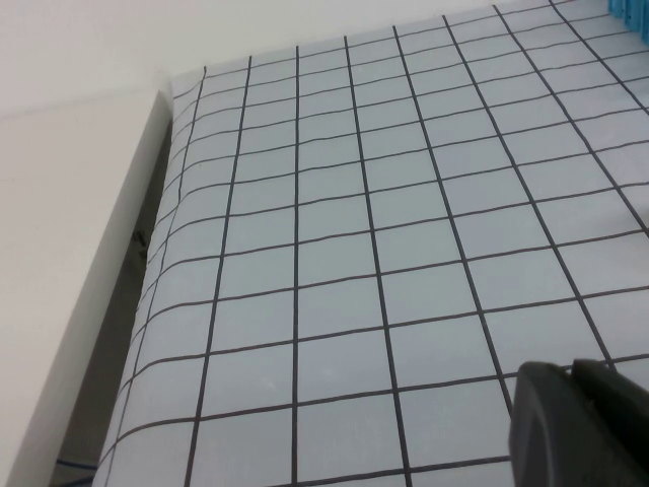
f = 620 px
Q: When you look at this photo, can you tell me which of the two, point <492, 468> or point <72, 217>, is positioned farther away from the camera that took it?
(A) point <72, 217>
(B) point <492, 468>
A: A
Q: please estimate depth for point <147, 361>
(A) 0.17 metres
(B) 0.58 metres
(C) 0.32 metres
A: C
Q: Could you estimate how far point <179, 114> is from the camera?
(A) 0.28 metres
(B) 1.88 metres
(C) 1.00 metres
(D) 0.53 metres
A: D
